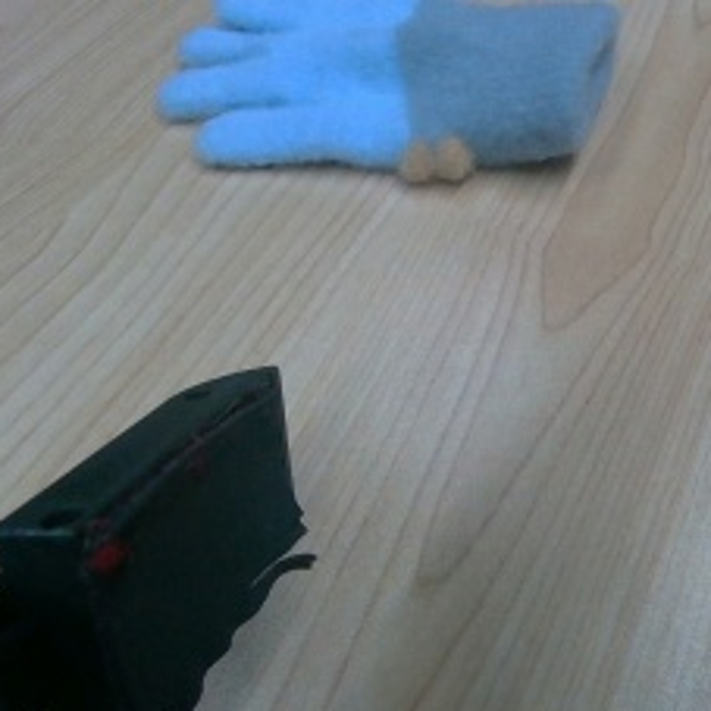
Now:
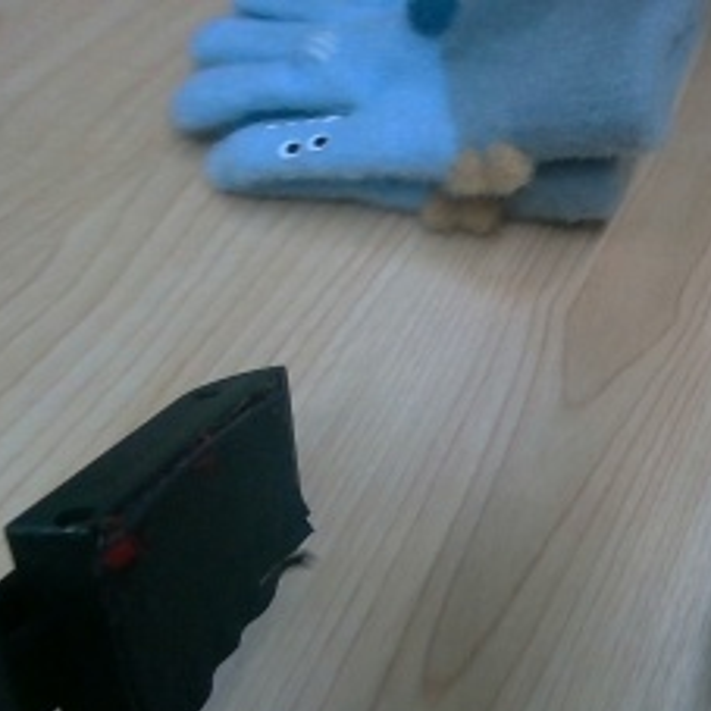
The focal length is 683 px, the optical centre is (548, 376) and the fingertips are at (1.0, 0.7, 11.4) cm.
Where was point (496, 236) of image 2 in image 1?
[474, 182]
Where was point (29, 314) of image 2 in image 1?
[36, 284]
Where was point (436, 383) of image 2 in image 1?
[422, 317]
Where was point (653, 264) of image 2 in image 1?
[624, 201]
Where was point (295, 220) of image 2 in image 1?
[284, 184]
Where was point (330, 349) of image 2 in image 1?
[320, 294]
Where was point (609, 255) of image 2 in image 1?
[581, 195]
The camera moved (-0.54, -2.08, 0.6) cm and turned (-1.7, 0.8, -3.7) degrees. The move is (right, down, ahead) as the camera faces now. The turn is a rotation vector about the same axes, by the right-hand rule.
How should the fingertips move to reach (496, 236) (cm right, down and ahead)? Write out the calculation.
Match in image 1: (474, 182)
Lens distortion: small
Corrected for the turn = (474, 182) rotated by (1.7, -0.8, 3.7) degrees = (477, 155)
Shift in y = 155 - 236 = -81 px
Pixels from centre = 155 - 376 = -221 px
Depth = (focal length * move down - pixels from centre * move ahead) / shift = (683 * (-2.08) - (-221) * 0.6) / (-81) = (-1420.64 - (-132.6)) / (-81) = -1288.04 / (-81) = 15.9 cm
Right of the camera = (x - centre x) * depth / focal length = (496 - 548) * 15.9 / 683 = -1.2 cm
Down from the camera = (y - centre y) * depth / focal length = (236 - 376) * 15.9 / 683 = -3.3 cm
From the fingertips = (right, down, depth) - fingertips = (-1.2, -3.3, 15.9) - (1.0, 0.7, 11.4) = (-2.2, -4.0, 4.5) cm
Between the fingers? no
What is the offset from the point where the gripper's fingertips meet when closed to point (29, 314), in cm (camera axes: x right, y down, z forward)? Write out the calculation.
Match in image 1: (36, 284)
Lens distortion: small
Corrected for the turn = (36, 284) rotated by (1.7, -0.8, 3.7) degrees = (26, 228)
Shift in y = 228 - 314 = -86 px
Pixels from centre = 228 - 376 = -148 px
Depth = (focal length * move down - pixels from centre * move ahead) / shift = (683 * (-2.08) - (-148) * 0.6) / (-86) = (-1420.64 - (-88.8)) / (-86) = -1331.84 / (-86) = 15.5 cm
Right of the camera = (x - centre x) * depth / focal length = (29 - 548) * 15.5 / 683 = -11.8 cm
Down from the camera = (y - centre y) * depth / focal length = (314 - 376) * 15.5 / 683 = -1.4 cm
From the fingertips = (right, down, depth) - fingertips = (-11.8, -1.4, 15.5) - (1.0, 0.7, 11.4) = (-12.8, -2.1, 4.1) cm
Between the fingers? no
